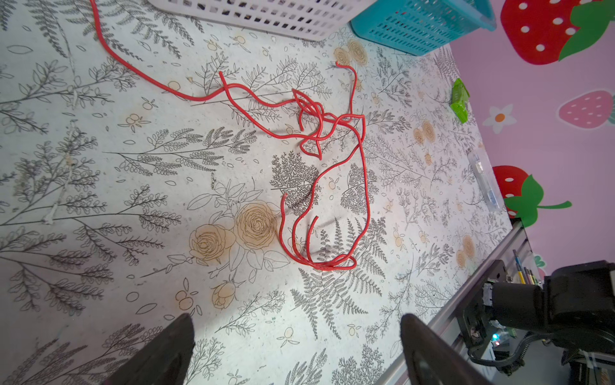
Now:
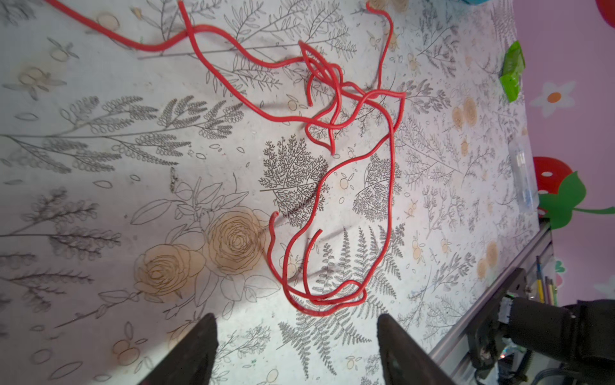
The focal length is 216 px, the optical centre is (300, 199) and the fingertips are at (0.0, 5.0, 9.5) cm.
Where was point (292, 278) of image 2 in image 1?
[299, 255]
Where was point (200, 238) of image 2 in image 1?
[231, 221]
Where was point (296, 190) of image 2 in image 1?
[296, 189]
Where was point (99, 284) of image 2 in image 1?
[168, 249]
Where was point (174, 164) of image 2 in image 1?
[213, 170]
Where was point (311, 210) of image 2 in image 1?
[308, 204]
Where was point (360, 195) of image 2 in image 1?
[345, 194]
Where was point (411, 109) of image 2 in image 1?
[378, 131]
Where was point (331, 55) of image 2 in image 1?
[314, 96]
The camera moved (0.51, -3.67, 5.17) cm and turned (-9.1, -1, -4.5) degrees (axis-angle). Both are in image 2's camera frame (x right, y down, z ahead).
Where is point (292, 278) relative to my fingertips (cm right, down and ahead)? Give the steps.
Same point in image 1: (299, 255)
Lens distortion: small
With the camera's turn undone = (299, 255) rotated by (9.1, 1, 4.5) degrees = (300, 219)
Disparity in y = 219 - 278 = -59 px
Pixels from centre = 219 - 199 = 20 px
Depth = (focal length · move down - pixels from centre · move ahead) / disparity = (216 · (-3.67) - 20 · 5.17) / (-59) = (-792.72 - 103.4) / (-59) = -896.12 / (-59) = 15.2 cm
Right of the camera ≈ -0.5 cm
Down from the camera ≈ 5.2 cm
Offset = (right, down, depth) - fingertips = (-0.5, 5.2, 15.2) - (0.0, 5.0, 9.5) = (-0.5, 0.2, 5.7) cm
Would closing now pinch that exact spot? no
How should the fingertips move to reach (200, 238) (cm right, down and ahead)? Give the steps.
Same point in image 1: (231, 221)
Lens distortion: small
With the camera's turn undone = (231, 221) rotated by (9.1, 1, 4.5) degrees = (235, 181)
Disparity in y = 181 - 238 = -57 px
Pixels from centre = 181 - 199 = -18 px
Depth = (focal length · move down - pixels from centre · move ahead) / disparity = (216 · (-3.67) - (-18) · 5.17) / (-57) = (-792.72 - (-93.06)) / (-57) = -699.66 / (-57) = 12.3 cm
Right of the camera = (x - centre x) · depth / focal length = (200 - 300) · 12.3 / 216 = -5.7 cm
Down from the camera = (y - centre y) · depth / focal length = (238 - 199) · 12.3 / 216 = 2.2 cm
Offset = (right, down, depth) - fingertips = (-5.7, 2.2, 12.3) - (0.0, 5.0, 9.5) = (-5.7, -2.8, 2.8) cm
Would closing now pinch that exact spot? no
